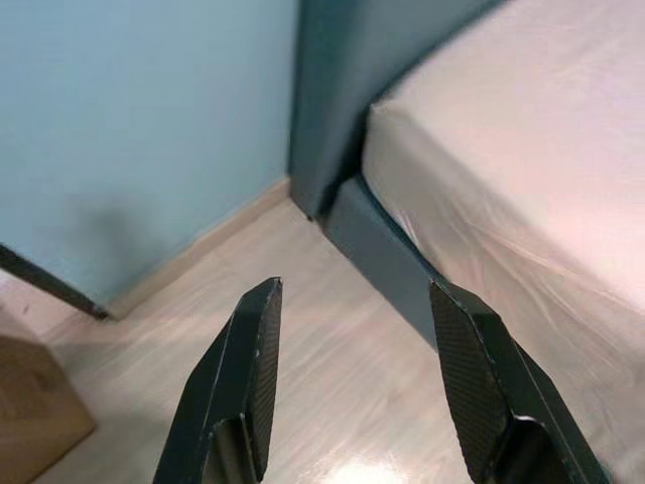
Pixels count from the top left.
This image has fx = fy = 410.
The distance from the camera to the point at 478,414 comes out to 0.08 metres.
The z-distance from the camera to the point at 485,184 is 0.48 metres.
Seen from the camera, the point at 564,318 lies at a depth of 0.47 metres.
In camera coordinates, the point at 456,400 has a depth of 0.09 metres.
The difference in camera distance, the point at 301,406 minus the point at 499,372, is 0.66 metres.
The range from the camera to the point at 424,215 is 0.57 metres.
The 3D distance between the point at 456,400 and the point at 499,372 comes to 0.02 metres.
